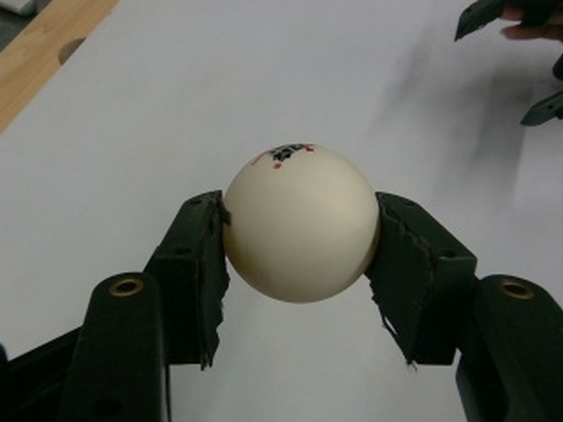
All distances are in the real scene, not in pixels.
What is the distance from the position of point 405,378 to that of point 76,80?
1.298 ft

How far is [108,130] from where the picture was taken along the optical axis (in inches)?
13.63

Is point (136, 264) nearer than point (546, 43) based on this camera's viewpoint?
Yes

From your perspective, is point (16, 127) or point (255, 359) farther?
point (16, 127)

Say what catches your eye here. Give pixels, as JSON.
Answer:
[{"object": "white ball", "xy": [299, 218]}]

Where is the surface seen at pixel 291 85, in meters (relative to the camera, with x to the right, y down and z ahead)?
(0.009, -0.125, 0.380)

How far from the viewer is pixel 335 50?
1.321 ft

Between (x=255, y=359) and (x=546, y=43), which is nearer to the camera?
(x=255, y=359)

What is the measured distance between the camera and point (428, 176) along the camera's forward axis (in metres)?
0.341

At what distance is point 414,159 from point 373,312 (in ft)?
0.476

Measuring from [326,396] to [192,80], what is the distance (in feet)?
1.007

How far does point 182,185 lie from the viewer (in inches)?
12.84

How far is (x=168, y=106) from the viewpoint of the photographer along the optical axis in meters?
0.362

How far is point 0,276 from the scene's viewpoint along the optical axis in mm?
283

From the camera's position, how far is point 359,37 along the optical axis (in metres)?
0.411

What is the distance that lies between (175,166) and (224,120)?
0.215 ft

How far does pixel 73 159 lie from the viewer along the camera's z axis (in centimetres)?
33.1

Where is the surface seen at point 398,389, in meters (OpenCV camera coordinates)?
(0.080, 0.124, 0.267)
